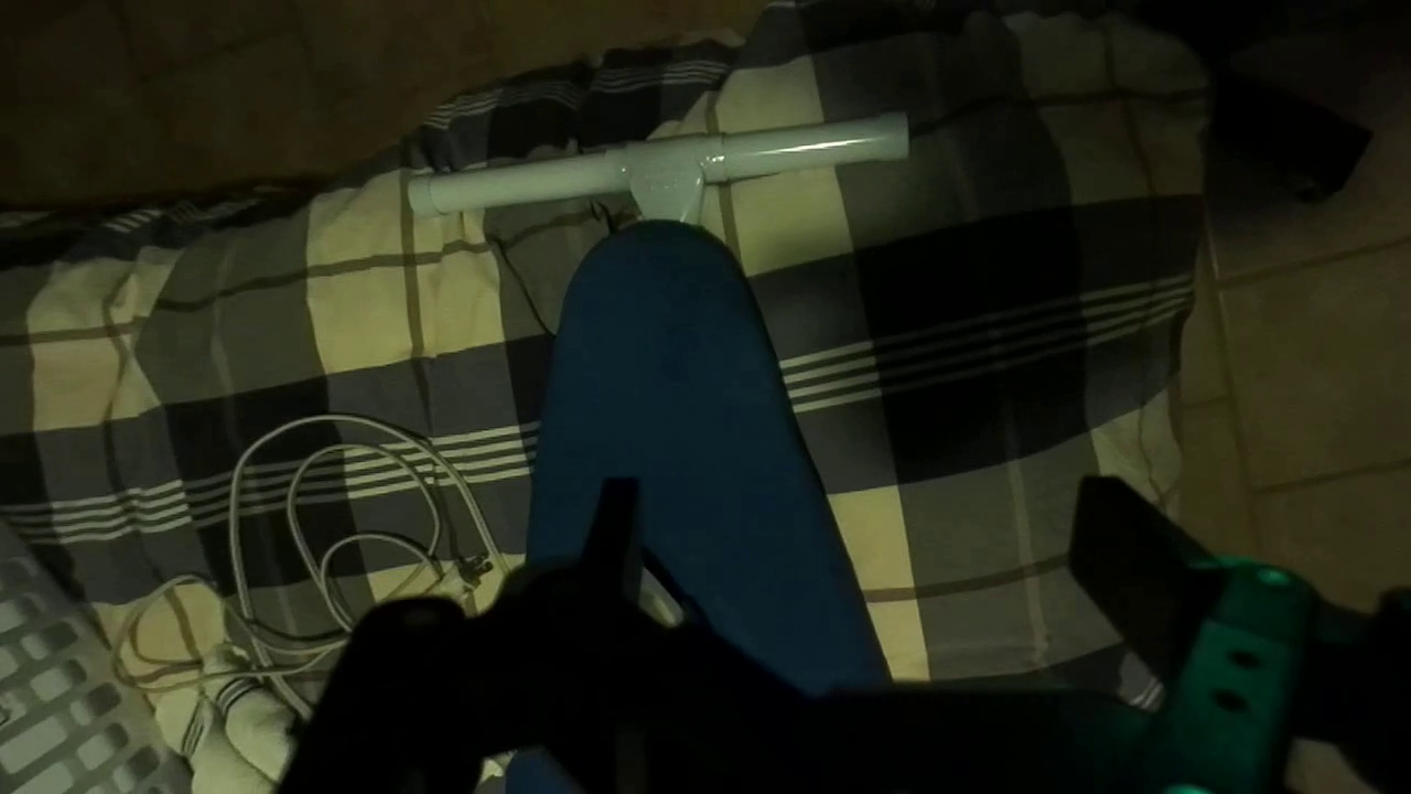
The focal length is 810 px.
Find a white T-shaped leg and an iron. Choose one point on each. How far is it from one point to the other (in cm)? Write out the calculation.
White T-shaped leg: at (661, 170), depth ≈ 54.2 cm
Iron: at (661, 598), depth ≈ 55.9 cm
Gap across the image ≈ 29.1 cm
Depth gap = 55.9 - 54.2 = 1.7 cm
Distance = √(gap across the image² + depth gap²) = √(29.1² + 1.7²) = 29.1 cm
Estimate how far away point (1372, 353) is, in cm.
105.8
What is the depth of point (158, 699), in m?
0.673
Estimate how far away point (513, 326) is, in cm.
55.8
